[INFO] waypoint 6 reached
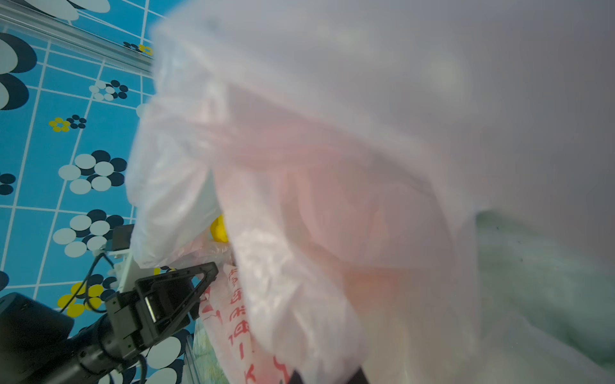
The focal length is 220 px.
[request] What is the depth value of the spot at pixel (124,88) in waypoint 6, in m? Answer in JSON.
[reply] {"estimate_m": 0.576}
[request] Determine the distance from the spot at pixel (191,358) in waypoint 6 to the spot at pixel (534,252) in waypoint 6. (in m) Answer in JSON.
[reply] {"estimate_m": 0.795}
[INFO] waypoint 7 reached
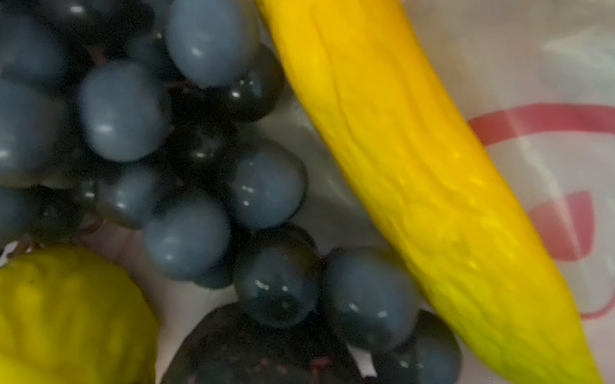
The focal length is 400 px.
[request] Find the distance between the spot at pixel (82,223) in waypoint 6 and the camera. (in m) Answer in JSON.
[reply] {"estimate_m": 0.521}
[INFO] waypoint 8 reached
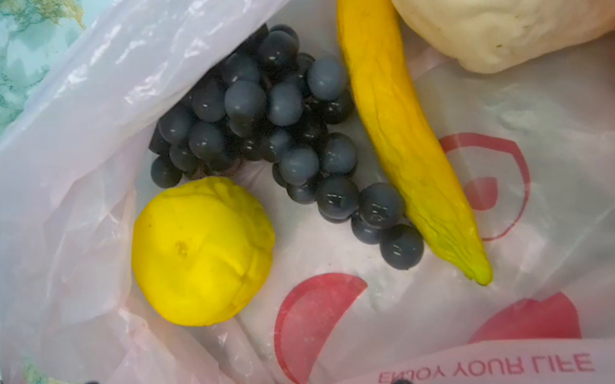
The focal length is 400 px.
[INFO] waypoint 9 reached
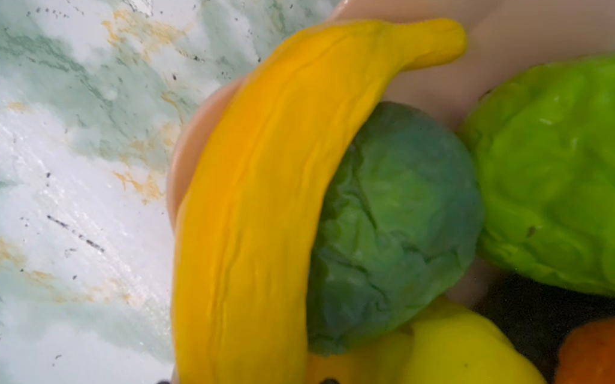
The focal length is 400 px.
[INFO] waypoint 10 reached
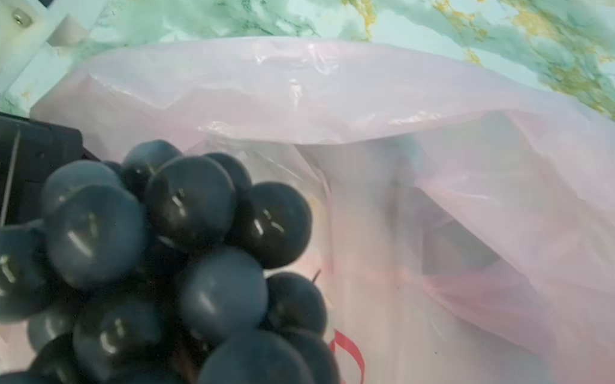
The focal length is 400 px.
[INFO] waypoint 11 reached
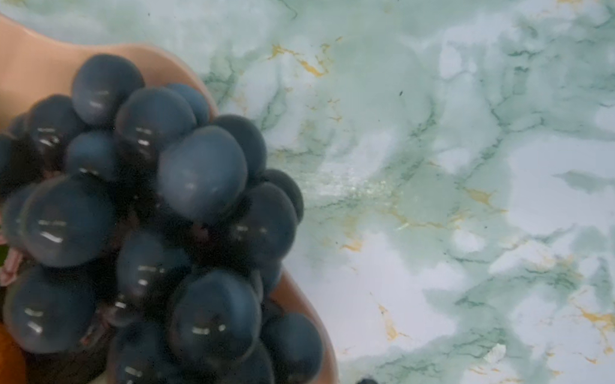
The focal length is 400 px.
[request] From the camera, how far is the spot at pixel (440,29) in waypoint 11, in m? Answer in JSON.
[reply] {"estimate_m": 0.194}
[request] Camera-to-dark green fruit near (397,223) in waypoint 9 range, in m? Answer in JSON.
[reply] {"estimate_m": 0.093}
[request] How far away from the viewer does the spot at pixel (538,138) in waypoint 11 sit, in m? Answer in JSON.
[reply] {"estimate_m": 0.204}
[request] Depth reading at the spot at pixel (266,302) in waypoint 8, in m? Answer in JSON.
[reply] {"estimate_m": 0.220}
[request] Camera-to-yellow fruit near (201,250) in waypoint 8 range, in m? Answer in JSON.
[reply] {"estimate_m": 0.165}
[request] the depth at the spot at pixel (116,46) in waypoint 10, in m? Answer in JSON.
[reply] {"estimate_m": 0.313}
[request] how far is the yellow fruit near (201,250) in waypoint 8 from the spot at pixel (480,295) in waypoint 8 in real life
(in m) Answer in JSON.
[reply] {"estimate_m": 0.122}
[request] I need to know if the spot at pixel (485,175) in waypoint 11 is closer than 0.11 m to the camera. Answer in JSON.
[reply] {"estimate": false}
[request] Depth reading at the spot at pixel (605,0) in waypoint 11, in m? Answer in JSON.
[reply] {"estimate_m": 0.204}
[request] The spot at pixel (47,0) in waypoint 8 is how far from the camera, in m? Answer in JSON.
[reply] {"estimate_m": 0.303}
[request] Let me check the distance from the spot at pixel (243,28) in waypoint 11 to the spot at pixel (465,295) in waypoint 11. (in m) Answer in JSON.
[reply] {"estimate_m": 0.155}
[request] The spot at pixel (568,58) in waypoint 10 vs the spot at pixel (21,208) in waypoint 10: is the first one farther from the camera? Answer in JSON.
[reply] {"estimate": true}
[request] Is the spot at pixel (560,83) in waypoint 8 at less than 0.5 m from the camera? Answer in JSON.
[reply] {"estimate": true}
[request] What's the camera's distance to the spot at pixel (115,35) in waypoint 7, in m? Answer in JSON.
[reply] {"estimate_m": 0.073}
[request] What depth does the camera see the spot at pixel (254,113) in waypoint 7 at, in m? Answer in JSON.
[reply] {"estimate_m": 0.087}
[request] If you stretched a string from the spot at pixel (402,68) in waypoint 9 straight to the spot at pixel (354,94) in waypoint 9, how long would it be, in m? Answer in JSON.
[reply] {"estimate_m": 0.017}
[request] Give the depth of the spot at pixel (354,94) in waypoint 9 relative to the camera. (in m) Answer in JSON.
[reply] {"estimate_m": 0.086}
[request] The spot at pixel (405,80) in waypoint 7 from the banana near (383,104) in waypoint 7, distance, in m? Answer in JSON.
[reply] {"estimate_m": 0.005}
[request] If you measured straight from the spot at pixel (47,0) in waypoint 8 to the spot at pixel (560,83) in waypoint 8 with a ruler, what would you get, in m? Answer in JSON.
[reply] {"estimate_m": 0.362}
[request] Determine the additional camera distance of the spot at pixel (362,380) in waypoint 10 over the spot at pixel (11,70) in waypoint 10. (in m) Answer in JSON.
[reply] {"estimate_m": 0.104}
